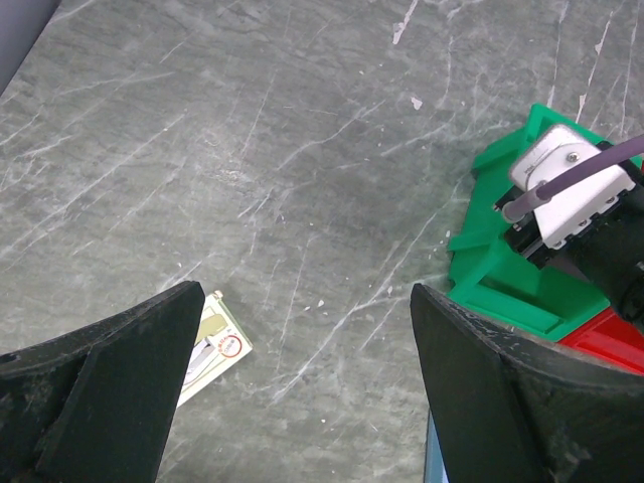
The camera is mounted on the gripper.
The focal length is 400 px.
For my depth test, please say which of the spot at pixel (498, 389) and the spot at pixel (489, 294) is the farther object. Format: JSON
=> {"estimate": "spot at pixel (489, 294)"}
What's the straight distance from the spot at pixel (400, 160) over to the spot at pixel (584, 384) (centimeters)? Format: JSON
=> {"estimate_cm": 34.3}
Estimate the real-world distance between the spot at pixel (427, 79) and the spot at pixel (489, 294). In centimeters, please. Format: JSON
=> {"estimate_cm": 22.5}
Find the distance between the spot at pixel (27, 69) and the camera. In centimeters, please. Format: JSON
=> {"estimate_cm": 32.4}
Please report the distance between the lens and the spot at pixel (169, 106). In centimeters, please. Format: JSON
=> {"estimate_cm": 34.5}
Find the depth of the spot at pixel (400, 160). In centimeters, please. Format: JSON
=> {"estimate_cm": 38.7}
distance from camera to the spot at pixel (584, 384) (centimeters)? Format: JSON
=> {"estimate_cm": 6.3}
